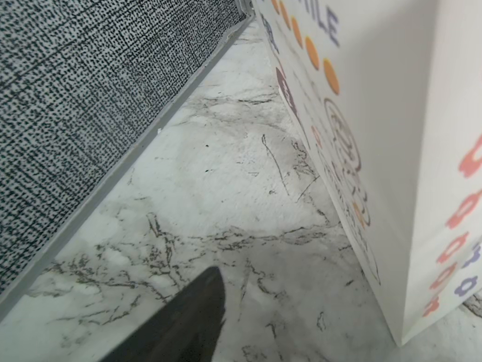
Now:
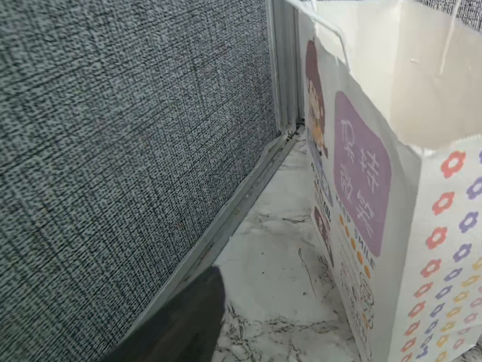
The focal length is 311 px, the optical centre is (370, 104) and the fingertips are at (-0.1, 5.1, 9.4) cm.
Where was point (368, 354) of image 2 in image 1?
[374, 268]
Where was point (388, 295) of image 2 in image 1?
[394, 73]
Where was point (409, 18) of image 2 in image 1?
out of view
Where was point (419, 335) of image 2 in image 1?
[477, 222]
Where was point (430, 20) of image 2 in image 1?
out of view
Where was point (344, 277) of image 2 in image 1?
[320, 152]
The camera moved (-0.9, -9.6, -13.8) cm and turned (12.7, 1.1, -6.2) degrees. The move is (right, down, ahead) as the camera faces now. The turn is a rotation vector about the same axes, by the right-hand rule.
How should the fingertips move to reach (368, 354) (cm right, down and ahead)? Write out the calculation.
Same point in image 1: (374, 268)
Lens distortion: small
Without the rotation = (374, 268) rotated by (-12.7, -1.1, 6.2) degrees = (343, 369)
Shift in x = 343 − 368 = -25 px
Pixels from centre = 343 − 370 = -27 px
Depth = (focal length × move right − pixels from centre × move ahead) ÷ shift = (311 × (-0.9) − (-27) × (-13.8)) ÷ (-25) = (-279.9 − 372.6) ÷ (-25) = -652.5 ÷ (-25) = 26.1 cm
Right of the camera ≈ -0.2 cm
Down from the camera ≈ 19.7 cm
Offset = (right, down, depth) − fingertips = (-0.2, 19.7, 26.1) − (-0.1, 5.1, 9.4) = (-0.1, 14.6, 16.7) cm
Between the fingers? no
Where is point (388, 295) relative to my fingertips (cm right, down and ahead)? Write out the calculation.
Same point in image 1: (394, 73)
Lens distortion: small, but non-square pixels can throw off triangulation
Estimated depth ≈ 18.9 cm
Right of the camera ≈ 1.0 cm
Down from the camera ≈ 10.8 cm
Offset = (right, down, depth) − fingertips = (1.0, 10.8, 18.9) − (-0.1, 5.1, 9.4) = (1.1, 5.7, 9.5) cm
Between the fingers? no
